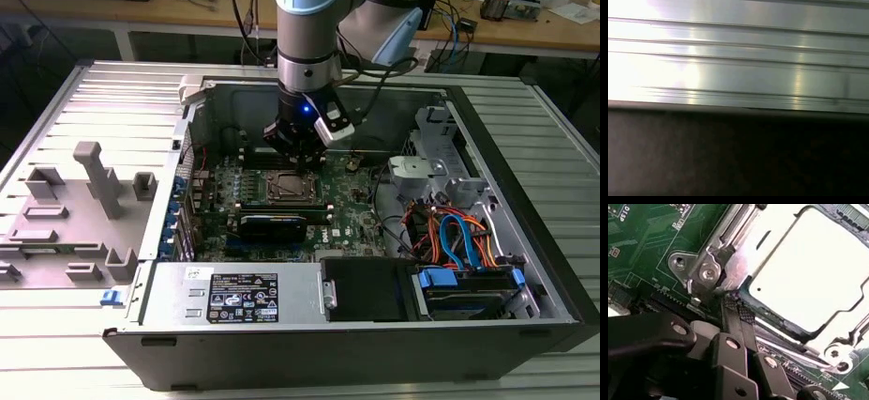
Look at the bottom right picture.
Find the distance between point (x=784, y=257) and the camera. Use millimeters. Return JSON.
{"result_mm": 144}
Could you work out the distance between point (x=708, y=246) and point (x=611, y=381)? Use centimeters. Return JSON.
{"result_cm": 7.2}
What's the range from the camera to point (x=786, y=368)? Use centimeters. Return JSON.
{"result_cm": 17.4}
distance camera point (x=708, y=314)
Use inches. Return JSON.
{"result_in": 6.3}
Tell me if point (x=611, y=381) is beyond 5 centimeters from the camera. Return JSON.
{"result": true}
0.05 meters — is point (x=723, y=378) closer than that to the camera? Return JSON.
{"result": false}
